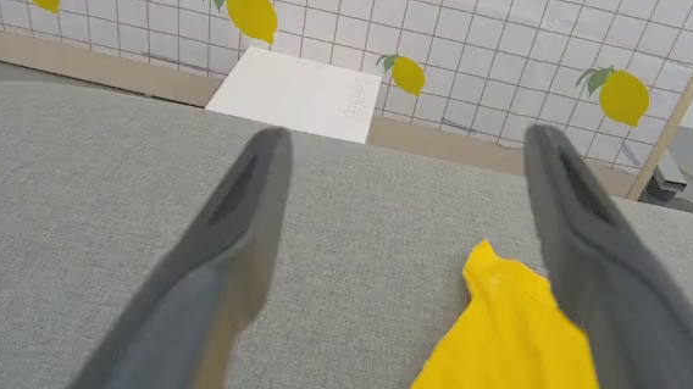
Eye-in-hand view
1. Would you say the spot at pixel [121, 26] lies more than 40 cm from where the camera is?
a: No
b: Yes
b
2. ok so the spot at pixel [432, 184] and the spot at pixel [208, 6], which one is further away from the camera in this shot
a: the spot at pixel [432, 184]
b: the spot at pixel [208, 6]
b
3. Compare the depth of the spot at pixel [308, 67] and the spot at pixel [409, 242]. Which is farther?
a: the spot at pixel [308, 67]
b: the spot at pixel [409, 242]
a
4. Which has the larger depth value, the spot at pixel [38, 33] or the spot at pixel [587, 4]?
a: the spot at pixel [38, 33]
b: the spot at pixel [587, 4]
a
